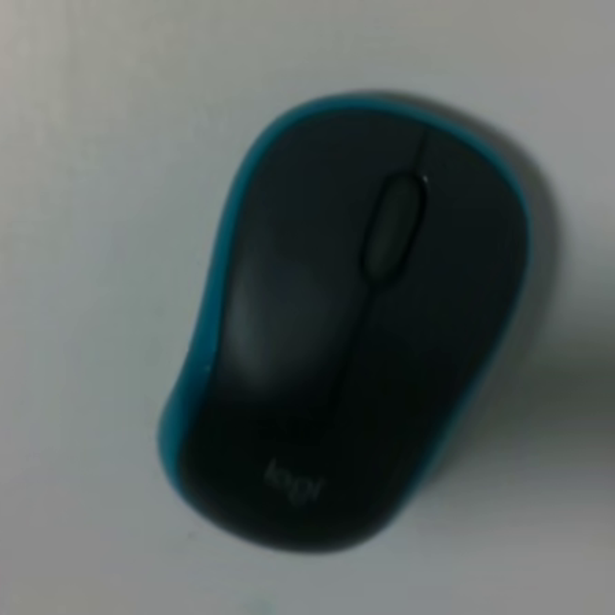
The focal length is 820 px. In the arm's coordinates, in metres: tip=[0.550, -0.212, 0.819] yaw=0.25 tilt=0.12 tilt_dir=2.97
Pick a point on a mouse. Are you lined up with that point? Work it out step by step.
Mouse: pixel (368, 267)
Going straight down, the gripper lands at: (318, 432)
Error right in the image ~ 0.009 m
Error up in the image ~ 0.031 m
Image right, in the arm's axes = (cos(yaw), sin(yaw)) = (cos(0.25), sin(0.25)) = (0.969, 0.247)
Image up, in the arm's axes = (-sin(yaw), cos(yaw)) = (-0.247, 0.969)
Move = error right * image right + error up * image up = 0.009 * (0.969, 0.247) + 0.031 * (-0.247, 0.969) = (0.001, 0.032) m
Goal = tip + move = (0.550, -0.212) + (0.001, 0.032) = (0.551, -0.180) m
Distance to move = sqrt(0.001**2 + 0.032**2) = 0.032 m
Lined up (within 0.02 m)? 0.032 >= 0.02, so no
